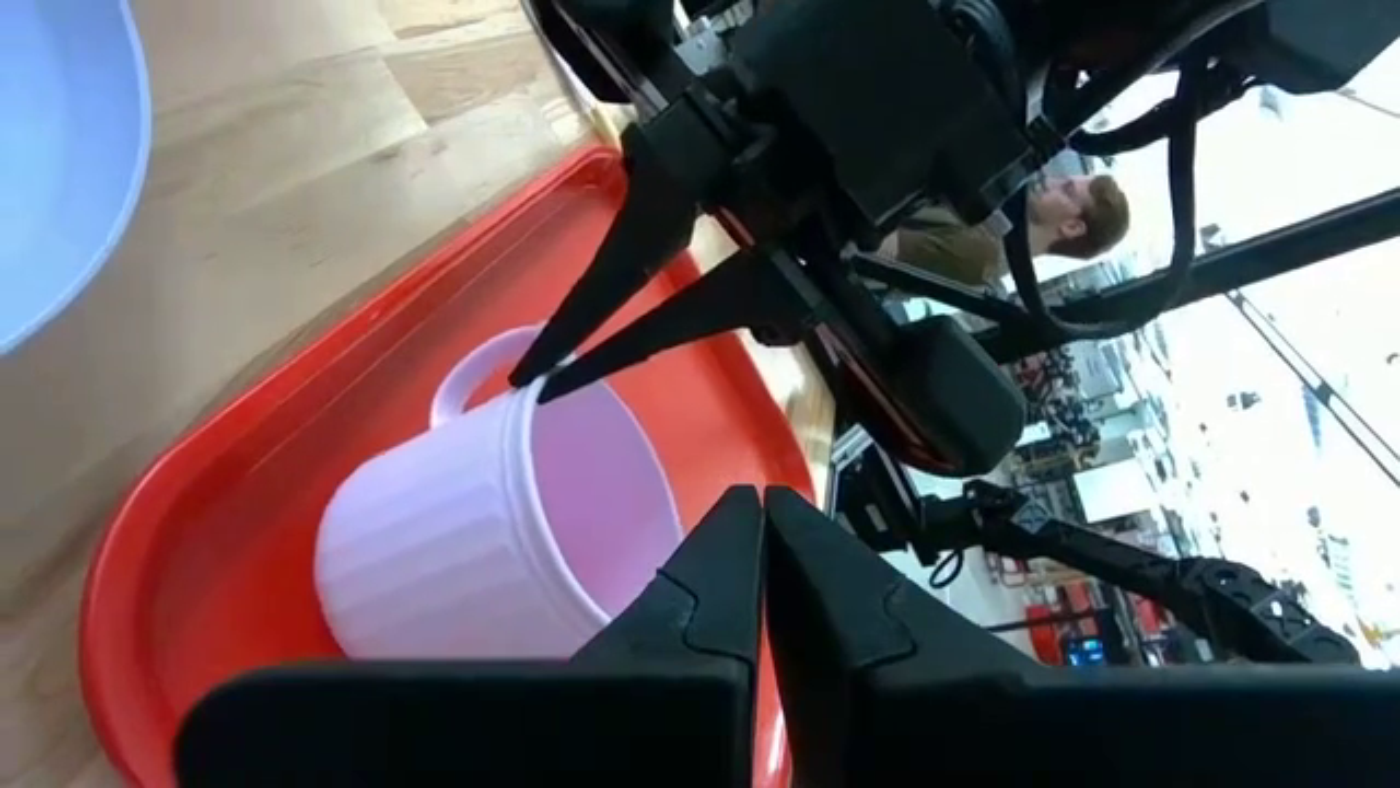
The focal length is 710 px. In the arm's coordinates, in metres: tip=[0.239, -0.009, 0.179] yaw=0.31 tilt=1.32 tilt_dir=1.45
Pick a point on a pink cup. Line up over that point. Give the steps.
Pink cup: at (497, 535)
Where the gripper would land: (140, 729)
Offset right in the picture ≈ 0.021 m
Offset up in the picture ≈ 0.037 m
Picture right, in the arm's axes = (cos(yaw), sin(yaw)) = (cos(0.31), sin(0.31)) = (0.952, 0.305)
Picture up, in the arm's axes = (-sin(yaw), cos(yaw)) = (-0.305, 0.952)
Move = offset right × picture right + offset up × picture up = 0.021 × (0.952, 0.305) + 0.037 × (-0.305, 0.952) = (0.009, 0.042) m
New position = tip + move = (0.239, -0.009) + (0.009, 0.042) = (0.248, 0.033) m
Length of the move = √(0.009² + 0.042²) = 0.043 m
Already lined up (within 0.02 m)? 0.043 ≥ 0.02, so no
